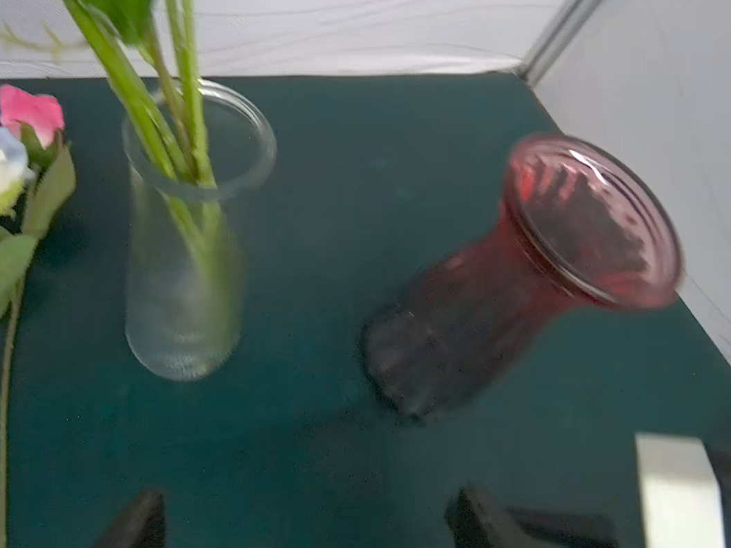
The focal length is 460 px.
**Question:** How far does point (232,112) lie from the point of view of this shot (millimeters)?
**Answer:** 213 millimeters

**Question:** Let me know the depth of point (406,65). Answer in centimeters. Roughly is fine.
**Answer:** 62 centimeters

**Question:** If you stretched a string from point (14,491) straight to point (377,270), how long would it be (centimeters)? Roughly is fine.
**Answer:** 32 centimeters

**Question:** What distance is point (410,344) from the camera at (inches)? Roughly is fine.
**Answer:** 14 inches

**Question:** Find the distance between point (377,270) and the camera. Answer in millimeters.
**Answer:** 450 millimeters

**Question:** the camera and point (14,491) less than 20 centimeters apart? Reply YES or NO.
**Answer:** NO

